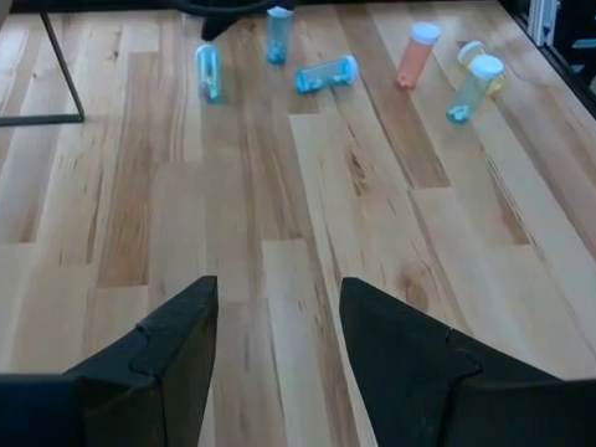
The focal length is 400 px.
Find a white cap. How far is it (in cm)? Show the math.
Position in the image: (486, 63)
Edges: (469, 67), (503, 67)
Apparent size = 503 - 469 = 34 px
True size ~ 2.8 cm
Depth = focal length * true size / apparent size = 400 * 2.8 / 34 = 32.9 cm
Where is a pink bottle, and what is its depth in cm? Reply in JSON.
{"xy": [425, 35], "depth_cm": 37.6}
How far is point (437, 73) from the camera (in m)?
0.442
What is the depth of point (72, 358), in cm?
26.6
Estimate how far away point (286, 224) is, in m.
0.328
